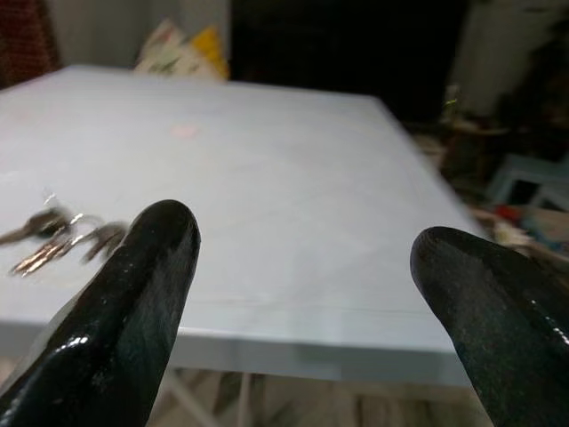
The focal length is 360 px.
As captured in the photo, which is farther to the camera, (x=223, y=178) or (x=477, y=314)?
(x=223, y=178)

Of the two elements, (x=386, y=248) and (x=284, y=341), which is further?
(x=386, y=248)

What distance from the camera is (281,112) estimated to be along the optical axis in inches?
32.15

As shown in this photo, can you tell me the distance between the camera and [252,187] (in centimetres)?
46.2

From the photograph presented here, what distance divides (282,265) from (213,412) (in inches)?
27.17

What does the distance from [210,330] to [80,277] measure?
0.132 meters

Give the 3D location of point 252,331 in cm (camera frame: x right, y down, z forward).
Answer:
(-2.6, 8.7, 27.0)

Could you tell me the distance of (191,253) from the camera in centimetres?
9.5

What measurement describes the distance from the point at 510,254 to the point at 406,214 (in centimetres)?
37.1

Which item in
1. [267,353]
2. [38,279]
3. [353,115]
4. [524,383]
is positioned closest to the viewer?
[524,383]

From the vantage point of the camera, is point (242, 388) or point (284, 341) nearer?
point (284, 341)

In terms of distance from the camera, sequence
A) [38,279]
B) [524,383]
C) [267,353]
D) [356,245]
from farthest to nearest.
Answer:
[356,245] → [38,279] → [267,353] → [524,383]

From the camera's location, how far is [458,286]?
0.083 meters

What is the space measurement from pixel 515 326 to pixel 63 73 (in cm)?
111.9

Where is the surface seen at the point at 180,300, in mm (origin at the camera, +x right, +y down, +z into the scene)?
(-26, 21, 88)

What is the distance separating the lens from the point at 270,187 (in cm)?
46.5

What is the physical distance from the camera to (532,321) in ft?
0.204

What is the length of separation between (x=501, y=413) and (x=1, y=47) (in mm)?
1559

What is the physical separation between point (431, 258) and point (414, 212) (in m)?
0.364

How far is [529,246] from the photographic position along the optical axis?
107.6cm

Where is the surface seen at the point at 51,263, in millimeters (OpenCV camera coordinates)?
(-210, 43, 320)

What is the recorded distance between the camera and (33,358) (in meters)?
0.054

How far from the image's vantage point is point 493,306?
2.79 inches
